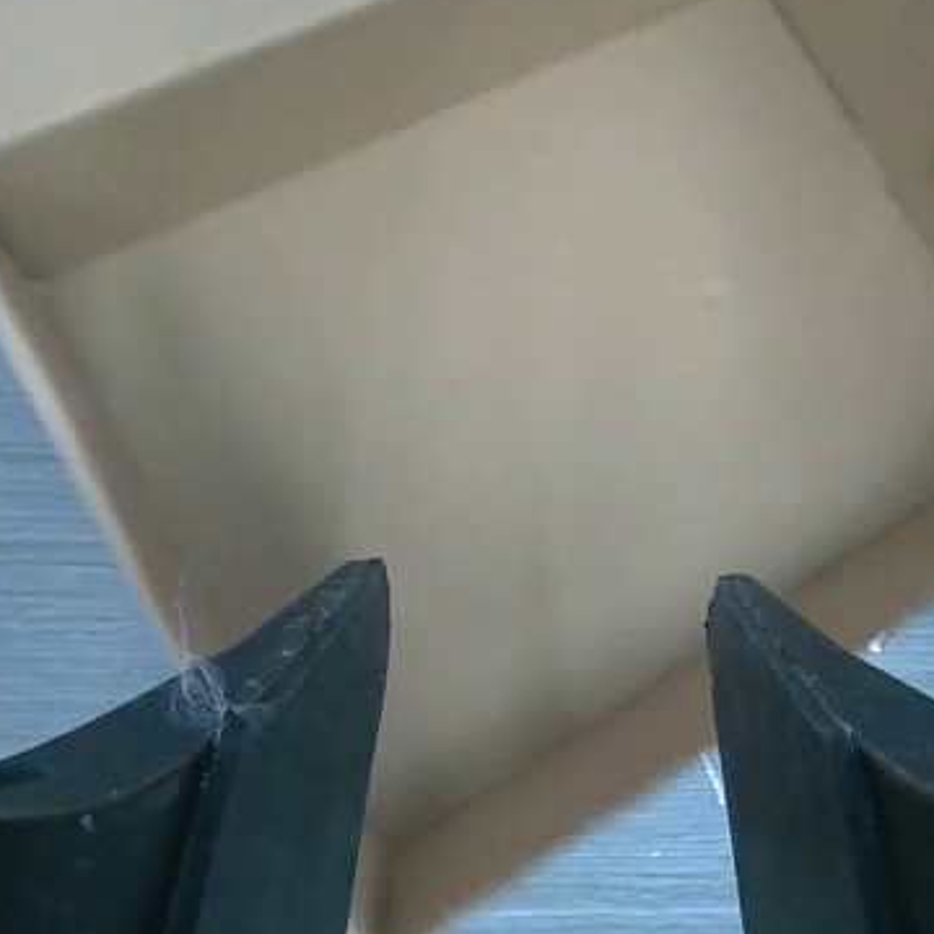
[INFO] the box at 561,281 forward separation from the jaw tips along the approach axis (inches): 6.6
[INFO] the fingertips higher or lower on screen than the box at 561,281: lower
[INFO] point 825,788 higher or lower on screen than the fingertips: lower
